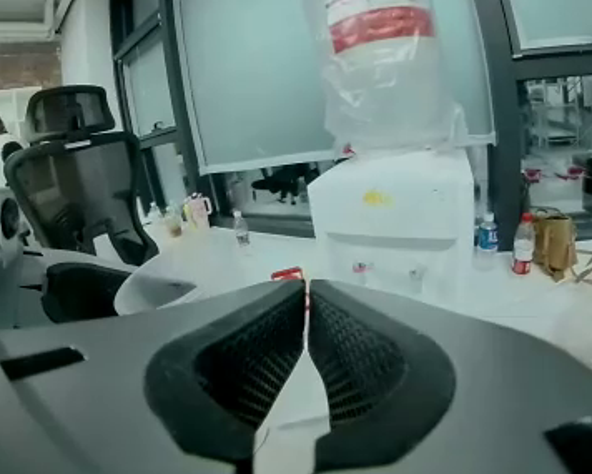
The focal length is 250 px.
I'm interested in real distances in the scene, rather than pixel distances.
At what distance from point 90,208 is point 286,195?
1.024 m

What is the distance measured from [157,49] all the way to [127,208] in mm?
1292

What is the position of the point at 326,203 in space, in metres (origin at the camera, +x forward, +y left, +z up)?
(0.478, -0.059, 0.062)

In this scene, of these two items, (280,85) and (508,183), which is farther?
(280,85)

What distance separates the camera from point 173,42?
1.212m

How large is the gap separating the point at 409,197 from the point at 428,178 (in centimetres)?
4.2

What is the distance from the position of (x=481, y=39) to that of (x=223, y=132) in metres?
1.367

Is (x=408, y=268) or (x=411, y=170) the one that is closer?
(x=411, y=170)

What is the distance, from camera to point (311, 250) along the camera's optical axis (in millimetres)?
1170

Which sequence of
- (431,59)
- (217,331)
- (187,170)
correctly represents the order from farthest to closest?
(187,170) > (431,59) > (217,331)

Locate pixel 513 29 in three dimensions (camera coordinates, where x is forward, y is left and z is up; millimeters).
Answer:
(456, -718, 623)

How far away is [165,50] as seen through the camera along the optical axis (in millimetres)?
1228

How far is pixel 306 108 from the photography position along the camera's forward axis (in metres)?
1.039

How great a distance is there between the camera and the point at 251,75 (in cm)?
109.8

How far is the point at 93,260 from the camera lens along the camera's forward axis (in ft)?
0.469

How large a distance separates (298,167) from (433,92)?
1.054m

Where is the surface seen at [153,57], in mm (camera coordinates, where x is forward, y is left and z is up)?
(1413, 1099, 1244)

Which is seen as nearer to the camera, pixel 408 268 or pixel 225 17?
pixel 408 268

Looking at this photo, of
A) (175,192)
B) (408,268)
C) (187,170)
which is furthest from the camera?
(175,192)

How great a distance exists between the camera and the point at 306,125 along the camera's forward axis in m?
1.081

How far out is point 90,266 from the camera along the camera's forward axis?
0.135m

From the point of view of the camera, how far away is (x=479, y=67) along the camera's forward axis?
2.006 ft

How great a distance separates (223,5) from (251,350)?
1.606m
